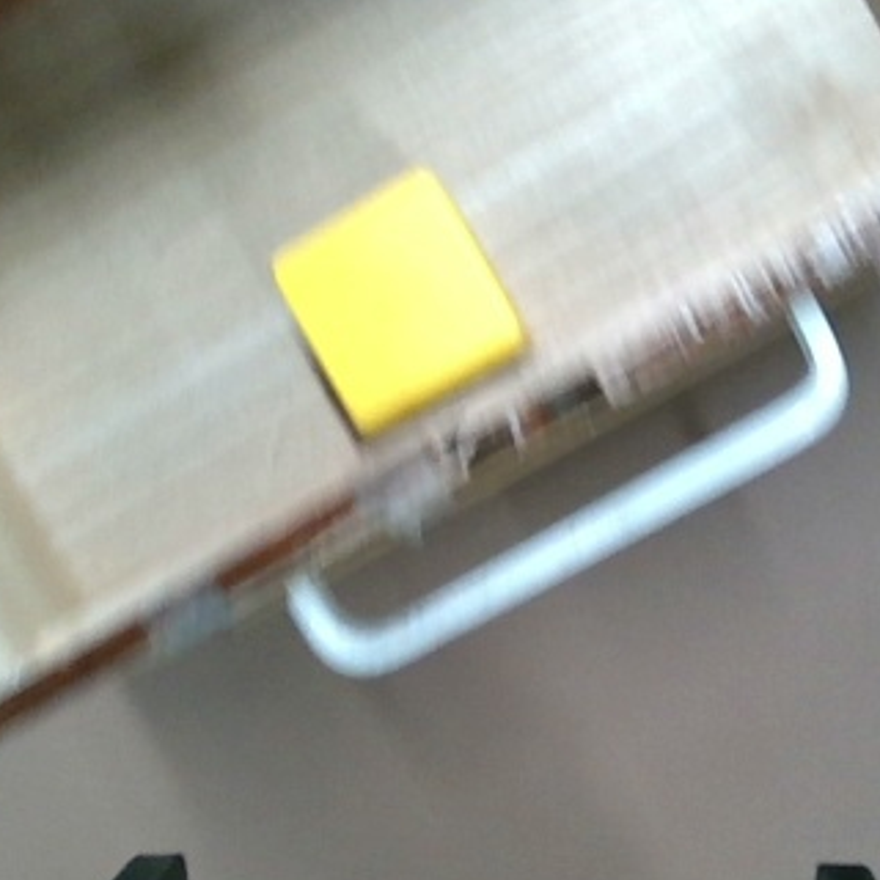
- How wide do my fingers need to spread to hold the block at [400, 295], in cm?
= 5.1
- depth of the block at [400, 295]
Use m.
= 0.273
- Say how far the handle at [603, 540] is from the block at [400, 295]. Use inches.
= 3.3
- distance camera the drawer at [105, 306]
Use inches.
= 12.6
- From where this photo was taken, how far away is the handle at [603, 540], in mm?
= 289
